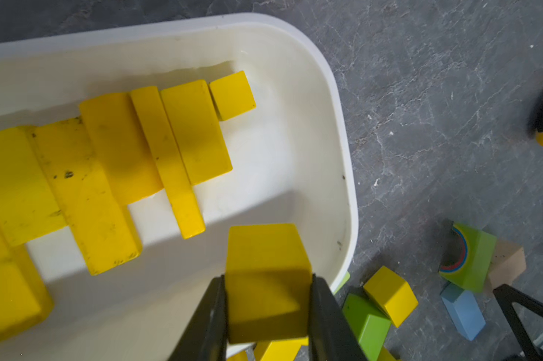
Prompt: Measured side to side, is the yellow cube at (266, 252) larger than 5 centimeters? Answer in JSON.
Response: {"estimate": false}

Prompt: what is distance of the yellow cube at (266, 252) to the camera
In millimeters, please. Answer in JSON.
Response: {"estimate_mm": 94}

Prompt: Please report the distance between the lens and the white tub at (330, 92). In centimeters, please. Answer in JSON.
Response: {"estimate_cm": 14.2}

